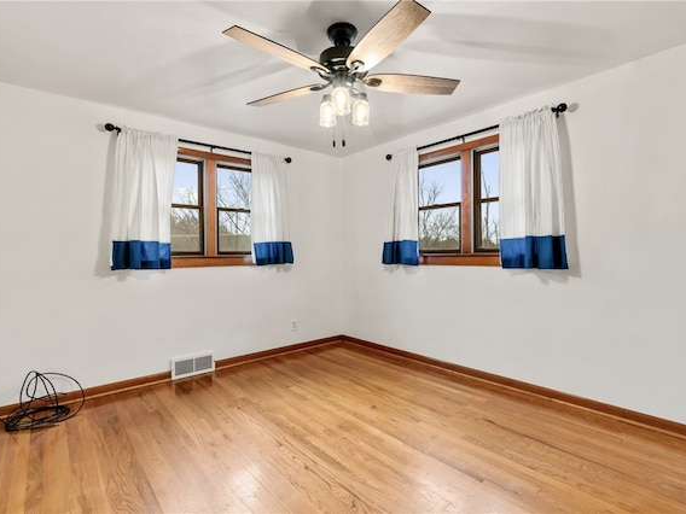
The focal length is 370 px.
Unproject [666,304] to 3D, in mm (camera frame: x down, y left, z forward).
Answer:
(321, -2172, 2442)

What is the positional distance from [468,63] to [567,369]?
2.45 meters

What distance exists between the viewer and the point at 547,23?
2117mm

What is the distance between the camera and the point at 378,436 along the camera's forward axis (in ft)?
7.98

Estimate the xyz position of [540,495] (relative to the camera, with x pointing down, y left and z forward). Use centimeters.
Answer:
(119, -98, 182)

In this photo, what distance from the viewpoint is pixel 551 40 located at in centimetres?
229

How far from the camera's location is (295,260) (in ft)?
15.0

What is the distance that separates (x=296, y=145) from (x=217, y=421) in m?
3.13

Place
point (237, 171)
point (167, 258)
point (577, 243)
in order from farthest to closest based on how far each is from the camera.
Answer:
1. point (237, 171)
2. point (167, 258)
3. point (577, 243)

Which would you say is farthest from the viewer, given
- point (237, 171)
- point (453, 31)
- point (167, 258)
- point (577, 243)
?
point (237, 171)

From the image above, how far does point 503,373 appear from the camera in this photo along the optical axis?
10.9 ft

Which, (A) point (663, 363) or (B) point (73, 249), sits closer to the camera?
(A) point (663, 363)

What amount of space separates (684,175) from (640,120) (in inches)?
18.9

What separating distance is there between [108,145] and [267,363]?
2.61 m

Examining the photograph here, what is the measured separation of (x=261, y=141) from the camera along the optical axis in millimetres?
4255

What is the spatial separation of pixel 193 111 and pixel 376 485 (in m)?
3.31

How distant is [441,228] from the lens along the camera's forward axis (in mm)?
3944

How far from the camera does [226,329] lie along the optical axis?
398cm

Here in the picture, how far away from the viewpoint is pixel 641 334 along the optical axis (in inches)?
100.0

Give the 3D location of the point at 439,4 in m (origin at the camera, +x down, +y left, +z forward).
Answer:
(-1.33, -0.51, 1.93)

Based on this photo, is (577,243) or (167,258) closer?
(577,243)

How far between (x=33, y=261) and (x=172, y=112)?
1.69 metres

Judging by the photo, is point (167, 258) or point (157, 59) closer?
point (157, 59)
